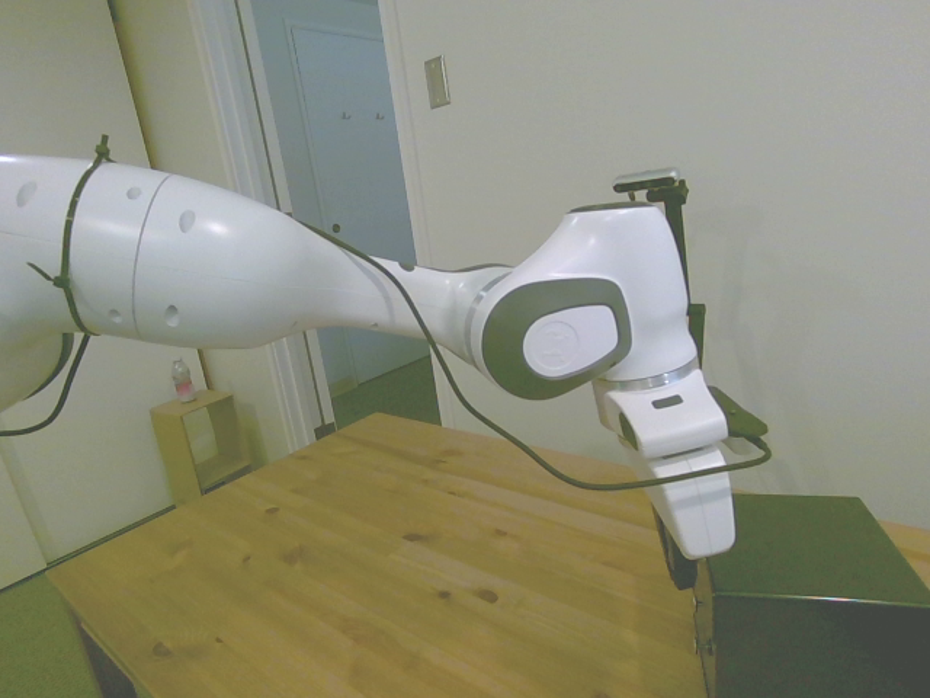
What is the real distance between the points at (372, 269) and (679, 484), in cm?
28.8
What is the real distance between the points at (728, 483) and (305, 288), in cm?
32.1
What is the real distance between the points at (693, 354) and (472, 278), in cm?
19.2
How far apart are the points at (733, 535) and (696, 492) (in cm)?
4.0
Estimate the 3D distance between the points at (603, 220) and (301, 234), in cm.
21.3
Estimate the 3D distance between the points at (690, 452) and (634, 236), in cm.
15.8
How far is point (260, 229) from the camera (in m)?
0.360
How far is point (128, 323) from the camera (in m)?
0.342
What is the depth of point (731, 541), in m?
0.396
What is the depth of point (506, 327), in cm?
39.4
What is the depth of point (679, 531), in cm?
39.9
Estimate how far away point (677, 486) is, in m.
0.395
